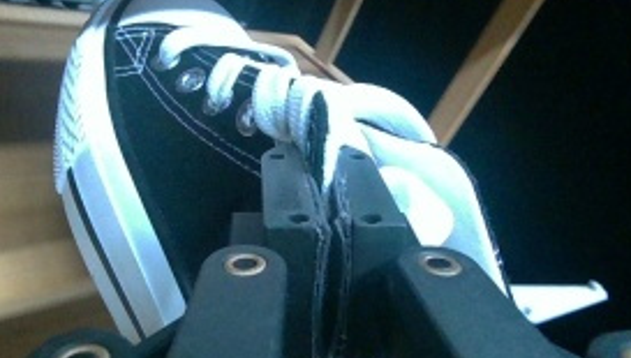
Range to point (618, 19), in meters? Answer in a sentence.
The range from the camera to point (618, 19) is 1.077 m.
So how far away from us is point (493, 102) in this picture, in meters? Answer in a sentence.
From the lens, point (493, 102) is about 1.249 m away.
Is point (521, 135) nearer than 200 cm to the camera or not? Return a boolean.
true
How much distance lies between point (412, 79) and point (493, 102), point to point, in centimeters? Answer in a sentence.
Point (412, 79) and point (493, 102) are 22.5 cm apart.
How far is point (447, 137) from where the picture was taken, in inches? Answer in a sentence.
The z-distance from the camera to point (447, 137) is 15.9 in.
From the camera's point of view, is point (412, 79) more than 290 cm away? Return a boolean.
false
